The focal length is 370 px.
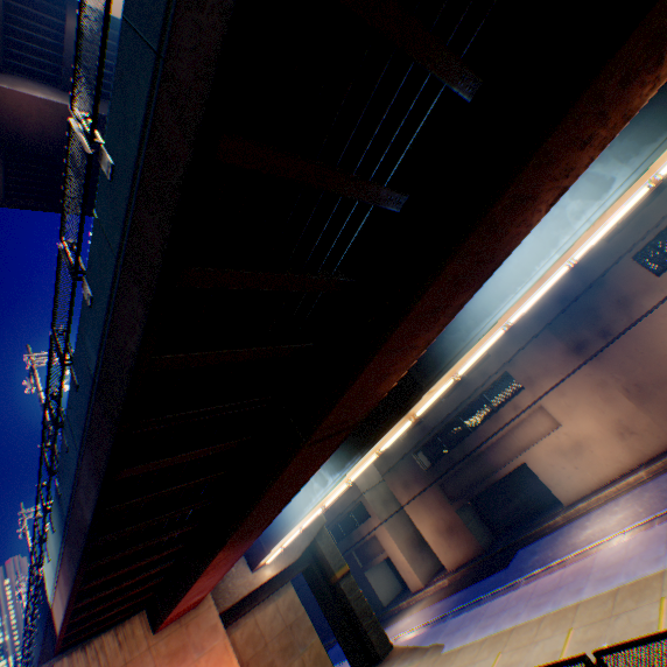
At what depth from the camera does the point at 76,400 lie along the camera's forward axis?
825 cm

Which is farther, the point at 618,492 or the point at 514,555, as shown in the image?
the point at 514,555

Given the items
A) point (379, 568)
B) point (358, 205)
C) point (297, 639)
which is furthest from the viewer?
point (379, 568)

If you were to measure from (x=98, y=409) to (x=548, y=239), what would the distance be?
10926mm

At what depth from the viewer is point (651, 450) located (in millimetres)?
21320

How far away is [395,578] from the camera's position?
127 feet

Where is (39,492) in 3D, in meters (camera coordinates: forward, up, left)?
(13.15, -5.61, 10.42)

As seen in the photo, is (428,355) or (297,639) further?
(297,639)

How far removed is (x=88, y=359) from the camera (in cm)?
722

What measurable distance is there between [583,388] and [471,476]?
35.1 feet

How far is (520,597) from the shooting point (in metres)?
16.4

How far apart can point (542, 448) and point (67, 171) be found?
1115 inches

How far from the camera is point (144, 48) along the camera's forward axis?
4179 millimetres

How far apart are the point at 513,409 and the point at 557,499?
7.17m

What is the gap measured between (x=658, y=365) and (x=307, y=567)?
24.1 meters

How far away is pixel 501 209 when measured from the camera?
5.32 meters

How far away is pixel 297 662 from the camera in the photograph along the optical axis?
2155 centimetres

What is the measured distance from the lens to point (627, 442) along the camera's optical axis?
22.0 meters

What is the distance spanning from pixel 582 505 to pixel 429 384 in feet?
57.2

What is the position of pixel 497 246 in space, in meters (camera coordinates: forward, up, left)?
(6.29, 1.47, -2.75)

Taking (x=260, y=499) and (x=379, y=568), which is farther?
(x=379, y=568)

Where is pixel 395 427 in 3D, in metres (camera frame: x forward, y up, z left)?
(13.85, -3.43, -2.28)

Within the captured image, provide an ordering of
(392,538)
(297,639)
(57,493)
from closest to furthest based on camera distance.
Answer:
(57,493) < (297,639) < (392,538)
